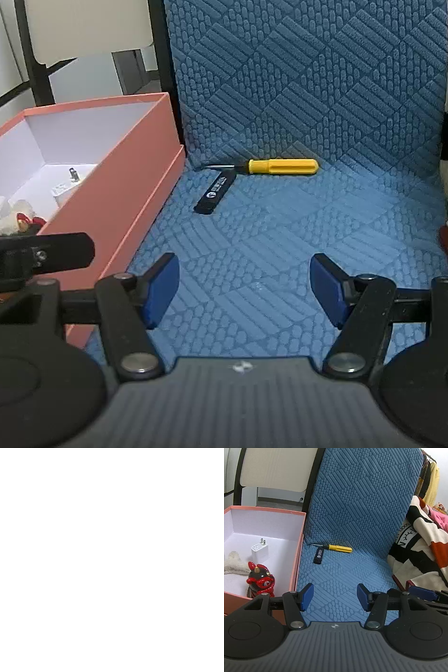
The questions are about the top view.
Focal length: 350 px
**Question:** which is deeper pixel (277,144) or pixel (432,129)
**Answer:** pixel (277,144)

**Question:** how far is it pixel (301,111) to pixel (432,129)
(Unit: cm) No need to be exact.
**Answer:** 17

**Question:** From the camera's point of view, is the stick @ (215,193) more than 62cm away? Reply YES or NO.
**Answer:** NO

